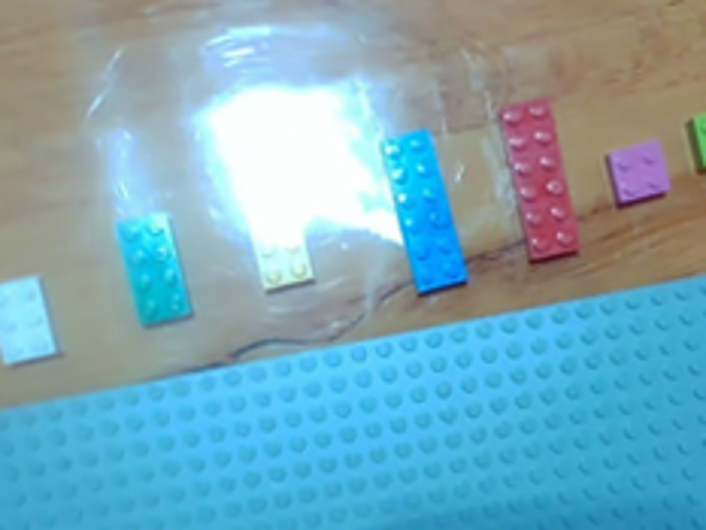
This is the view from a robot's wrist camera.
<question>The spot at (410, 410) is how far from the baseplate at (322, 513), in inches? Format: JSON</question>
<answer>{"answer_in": 1.7}</answer>
